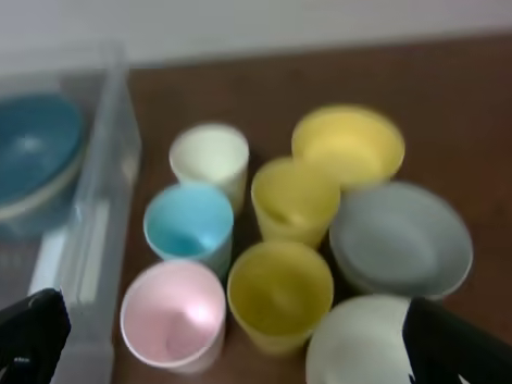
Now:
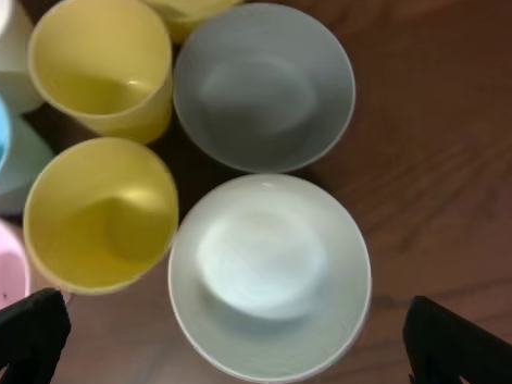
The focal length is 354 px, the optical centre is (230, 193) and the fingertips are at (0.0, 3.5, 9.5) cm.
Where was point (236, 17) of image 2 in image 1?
[384, 194]
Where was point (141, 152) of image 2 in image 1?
[316, 255]
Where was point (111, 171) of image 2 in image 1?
[297, 260]
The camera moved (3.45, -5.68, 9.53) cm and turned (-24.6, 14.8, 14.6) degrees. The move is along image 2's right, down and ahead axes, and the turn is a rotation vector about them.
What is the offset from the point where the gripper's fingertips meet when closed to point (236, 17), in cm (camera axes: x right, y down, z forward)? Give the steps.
Match in image 1: (384, 194)
Lens distortion: small
Without the rotation = (384, 194) rotated by (24.6, -14.8, -14.6) degrees = (270, 9)
Shift in x = 270 - 236 = 34 px
Pixels from centre = 270 - 230 = 40 px
Depth = (focal length * move right - pixels from centre * move ahead) / shift = (354 * 3.45 - 40 * 9.53) / 34 = (1221.3 - 381.2) / 34 = 840.1 / 34 = 24.7 cm
Right of the camera = (x - centre x) * depth / focal length = (236 - 230) * 24.7 / 354 = 0.4 cm
Down from the camera = (y - centre y) * depth / focal length = (17 - 193) * 24.7 / 354 = -12.3 cm
From the fingertips = (right, down, depth) - fingertips = (0.4, -12.3, 24.7) - (0.0, 3.5, 9.5) = (0.4, -15.8, 15.2) cm
Between the fingers? no
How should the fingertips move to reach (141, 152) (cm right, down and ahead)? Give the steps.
Match in image 1: (316, 255)
Lens distortion: small
Without the rotation = (316, 255) rotated by (24.6, -14.8, -14.6) degrees = (217, 89)
Shift in x = 217 - 141 = 76 px
Pixels from centre = 217 - 230 = -13 px
Depth = (focal length * move right - pixels from centre * move ahead) / shift = (354 * 3.45 - (-13) * 9.53) / 76 = (1221.3 - (-123.89)) / 76 = 1345.19 / 76 = 17.7 cm
Right of the camera = (x - centre x) * depth / focal length = (141 - 230) * 17.7 / 354 = -4.5 cm
Down from the camera = (y - centre y) * depth / focal length = (152 - 193) * 17.7 / 354 = -2.0 cm
From the fingertips = (right, down, depth) - fingertips = (-4.5, -2.0, 17.7) - (0.0, 3.5, 9.5) = (-4.5, -5.5, 8.2) cm
Between the fingers? no
